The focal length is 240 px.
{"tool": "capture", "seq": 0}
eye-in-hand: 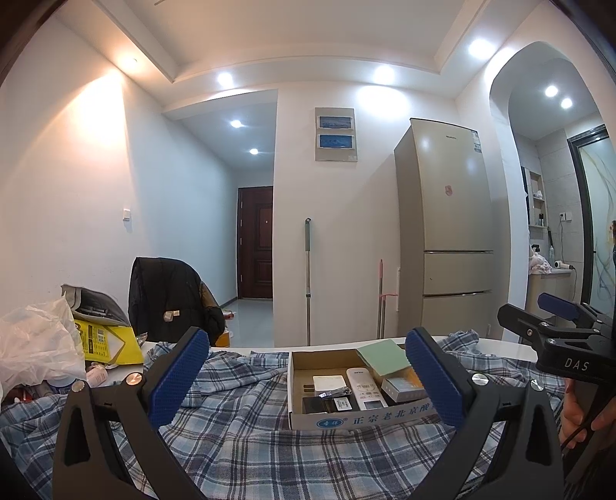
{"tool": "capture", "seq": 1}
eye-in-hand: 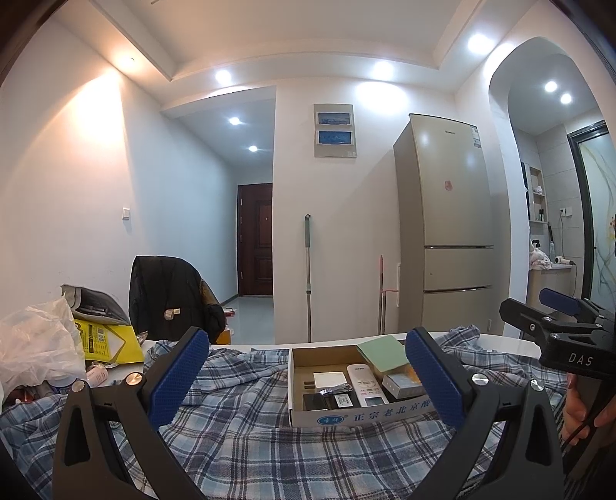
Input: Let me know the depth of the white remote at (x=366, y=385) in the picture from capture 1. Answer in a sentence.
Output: The distance between the lens and the white remote at (x=366, y=385) in the picture from capture 1 is 12.4 inches.
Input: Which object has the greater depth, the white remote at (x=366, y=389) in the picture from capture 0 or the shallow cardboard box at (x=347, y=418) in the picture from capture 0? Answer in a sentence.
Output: Comparing the shallow cardboard box at (x=347, y=418) in the picture from capture 0 and the white remote at (x=366, y=389) in the picture from capture 0, the more distant object is the white remote.
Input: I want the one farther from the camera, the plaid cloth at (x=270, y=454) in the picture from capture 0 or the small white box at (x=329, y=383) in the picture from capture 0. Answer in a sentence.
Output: Seen from the camera, of the plaid cloth at (x=270, y=454) in the picture from capture 0 and the small white box at (x=329, y=383) in the picture from capture 0 the further one is the small white box.
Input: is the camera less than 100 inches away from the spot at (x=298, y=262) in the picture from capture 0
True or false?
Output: True
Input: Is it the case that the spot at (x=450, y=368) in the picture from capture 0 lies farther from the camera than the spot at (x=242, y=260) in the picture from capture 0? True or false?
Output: False
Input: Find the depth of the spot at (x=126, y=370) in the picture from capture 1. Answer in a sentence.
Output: The camera's distance to the spot at (x=126, y=370) in the picture from capture 1 comes out to 12.1 inches.
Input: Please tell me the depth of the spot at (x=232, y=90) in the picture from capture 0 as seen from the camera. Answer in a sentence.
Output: The spot at (x=232, y=90) in the picture from capture 0 appears at a camera distance of 68.0 inches.
